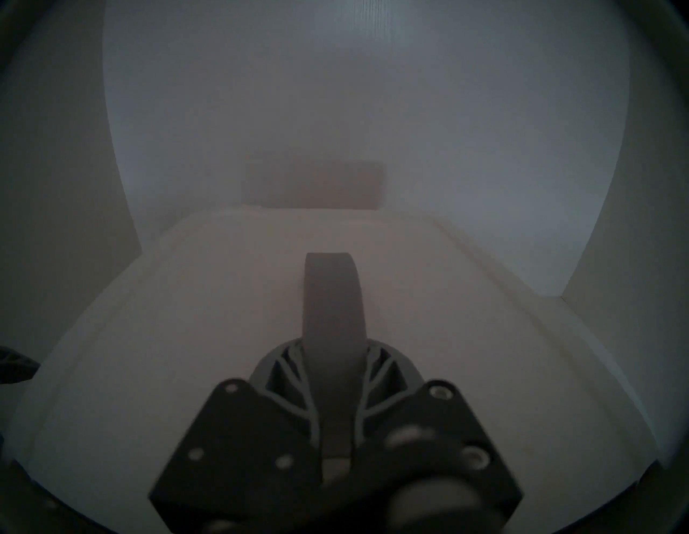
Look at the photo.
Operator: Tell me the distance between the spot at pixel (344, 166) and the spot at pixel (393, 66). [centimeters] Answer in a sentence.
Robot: The real-world distance between the spot at pixel (344, 166) and the spot at pixel (393, 66) is approximately 16.2 centimetres.
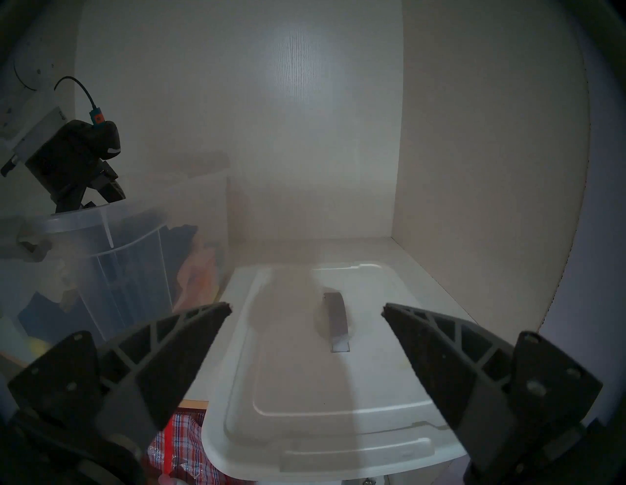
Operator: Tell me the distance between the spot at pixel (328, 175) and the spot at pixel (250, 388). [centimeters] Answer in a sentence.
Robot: The real-world distance between the spot at pixel (328, 175) and the spot at pixel (250, 388) is approximately 55.3 centimetres.
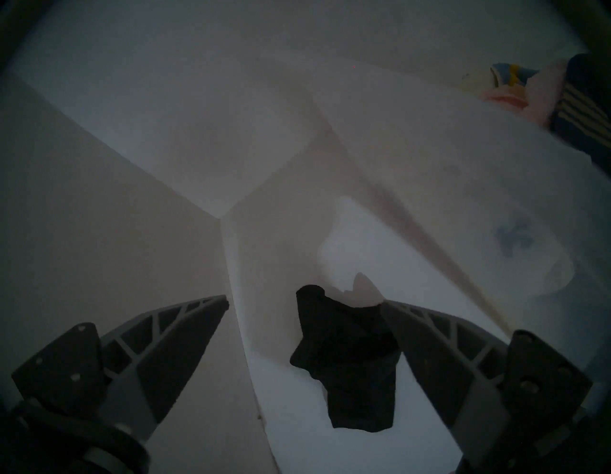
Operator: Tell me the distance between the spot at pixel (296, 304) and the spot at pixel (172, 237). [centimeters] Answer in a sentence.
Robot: The real-world distance between the spot at pixel (296, 304) and the spot at pixel (172, 237) is approximately 21.8 centimetres.
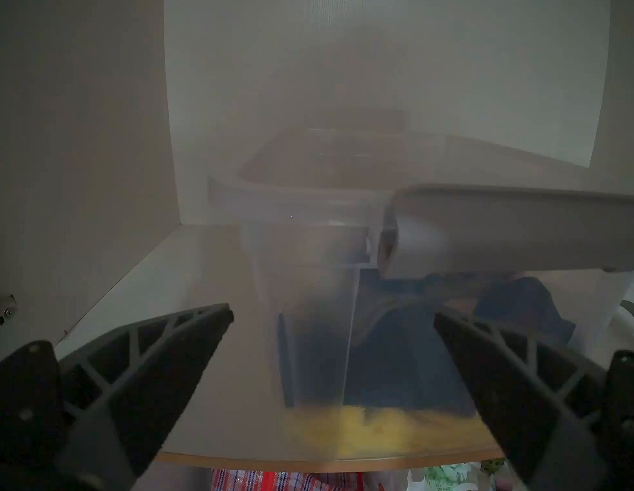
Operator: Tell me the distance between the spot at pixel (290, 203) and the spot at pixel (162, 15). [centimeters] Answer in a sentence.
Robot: The real-world distance between the spot at pixel (290, 203) and the spot at pixel (162, 15) is approximately 64.0 centimetres.
